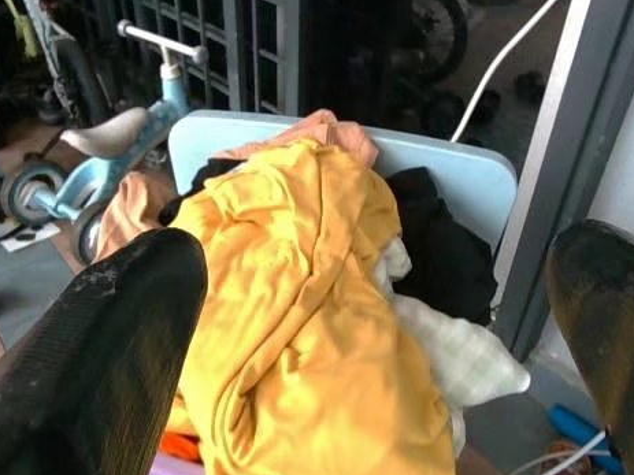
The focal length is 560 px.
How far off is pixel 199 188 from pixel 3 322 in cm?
93.4

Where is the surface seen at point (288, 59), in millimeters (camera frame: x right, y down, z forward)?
(-65, -406, 1257)

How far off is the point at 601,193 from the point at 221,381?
73.6 centimetres

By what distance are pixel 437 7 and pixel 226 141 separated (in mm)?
648

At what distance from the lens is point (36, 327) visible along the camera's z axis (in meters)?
0.067

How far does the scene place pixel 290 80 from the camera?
4.191 feet

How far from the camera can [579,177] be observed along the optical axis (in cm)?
82.5

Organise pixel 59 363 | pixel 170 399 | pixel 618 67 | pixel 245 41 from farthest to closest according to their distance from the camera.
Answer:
pixel 245 41, pixel 618 67, pixel 170 399, pixel 59 363

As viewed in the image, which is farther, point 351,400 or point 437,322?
point 437,322

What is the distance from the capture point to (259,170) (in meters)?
0.475

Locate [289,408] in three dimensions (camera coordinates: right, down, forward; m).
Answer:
(-0.015, 0.096, 0.315)

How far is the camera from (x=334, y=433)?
0.305 metres

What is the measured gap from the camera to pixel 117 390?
6.7 centimetres

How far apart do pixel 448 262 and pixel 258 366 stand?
21.2cm

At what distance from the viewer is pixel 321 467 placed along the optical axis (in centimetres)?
30.1

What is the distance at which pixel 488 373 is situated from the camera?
380mm

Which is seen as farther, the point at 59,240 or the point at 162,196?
the point at 59,240

